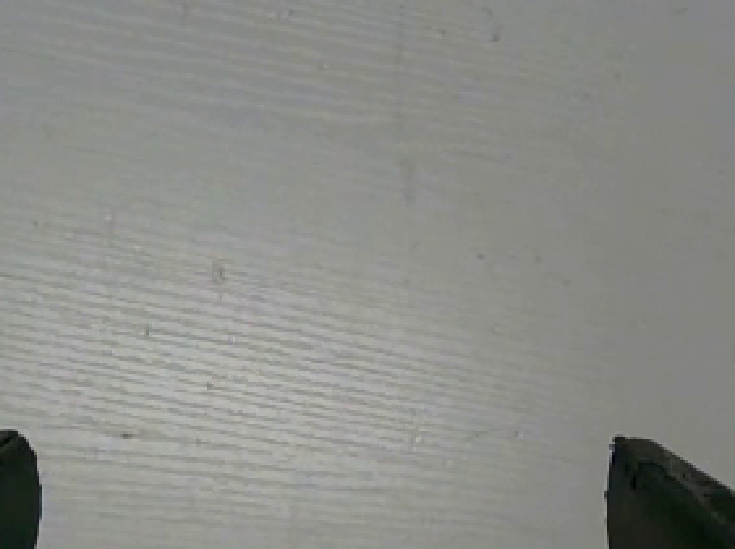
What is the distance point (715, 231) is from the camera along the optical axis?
338 millimetres

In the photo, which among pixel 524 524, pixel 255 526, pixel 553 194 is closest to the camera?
pixel 255 526

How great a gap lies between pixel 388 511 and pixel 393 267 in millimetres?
71

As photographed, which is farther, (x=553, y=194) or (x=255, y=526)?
(x=553, y=194)

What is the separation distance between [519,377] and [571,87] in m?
0.098

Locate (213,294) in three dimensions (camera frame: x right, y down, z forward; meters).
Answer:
(-0.043, 0.006, 0.287)

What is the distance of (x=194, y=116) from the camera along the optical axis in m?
0.299

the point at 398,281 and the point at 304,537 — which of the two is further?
the point at 398,281

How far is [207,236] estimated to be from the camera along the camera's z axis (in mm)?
291

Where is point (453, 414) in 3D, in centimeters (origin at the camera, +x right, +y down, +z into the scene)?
(2.5, 4.1, 29.7)

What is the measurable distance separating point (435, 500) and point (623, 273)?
0.096m

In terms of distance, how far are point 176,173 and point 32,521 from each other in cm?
16.1

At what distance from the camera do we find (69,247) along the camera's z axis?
0.917 feet

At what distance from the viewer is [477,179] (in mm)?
319

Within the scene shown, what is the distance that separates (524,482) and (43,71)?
0.180 meters

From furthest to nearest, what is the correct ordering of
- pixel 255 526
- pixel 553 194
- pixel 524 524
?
pixel 553 194, pixel 524 524, pixel 255 526

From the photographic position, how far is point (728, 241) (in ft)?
1.109

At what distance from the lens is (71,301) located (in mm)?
276

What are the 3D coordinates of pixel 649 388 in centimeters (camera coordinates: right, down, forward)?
(8.7, 3.5, 31.6)

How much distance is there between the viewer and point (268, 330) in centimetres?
28.9

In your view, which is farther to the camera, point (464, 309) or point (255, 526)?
point (464, 309)

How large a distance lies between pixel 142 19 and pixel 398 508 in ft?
0.521

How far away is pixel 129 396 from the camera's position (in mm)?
274
